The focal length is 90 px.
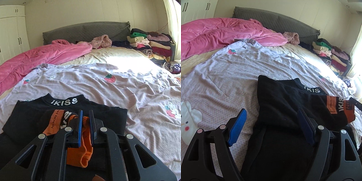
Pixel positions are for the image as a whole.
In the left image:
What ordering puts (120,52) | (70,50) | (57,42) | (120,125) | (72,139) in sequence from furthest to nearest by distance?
1. (57,42)
2. (120,52)
3. (70,50)
4. (120,125)
5. (72,139)

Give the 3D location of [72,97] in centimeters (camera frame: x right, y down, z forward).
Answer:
(-5.9, 2.2, 27.4)

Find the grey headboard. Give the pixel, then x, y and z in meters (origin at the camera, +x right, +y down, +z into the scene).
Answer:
(86, 32), at (-0.071, -1.337, 1.619)

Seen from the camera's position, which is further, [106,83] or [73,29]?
[73,29]

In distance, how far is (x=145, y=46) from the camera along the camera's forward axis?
115.5cm

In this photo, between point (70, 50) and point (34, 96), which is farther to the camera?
point (70, 50)

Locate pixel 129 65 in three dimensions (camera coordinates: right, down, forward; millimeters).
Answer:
(272, -171, 537)

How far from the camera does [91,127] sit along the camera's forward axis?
80 mm

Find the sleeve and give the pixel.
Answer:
(57, 122)

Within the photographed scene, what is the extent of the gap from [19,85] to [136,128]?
2.326 ft

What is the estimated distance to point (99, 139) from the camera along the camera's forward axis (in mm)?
65

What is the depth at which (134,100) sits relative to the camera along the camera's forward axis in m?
0.254

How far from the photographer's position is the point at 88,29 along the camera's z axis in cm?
158.8

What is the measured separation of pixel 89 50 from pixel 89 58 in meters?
0.274

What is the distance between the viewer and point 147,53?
1.136 metres

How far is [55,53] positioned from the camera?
2.554 feet

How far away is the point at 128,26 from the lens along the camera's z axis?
1.406 metres

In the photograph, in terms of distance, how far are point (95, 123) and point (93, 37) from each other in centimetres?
198.5

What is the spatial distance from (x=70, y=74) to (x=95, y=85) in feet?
0.510
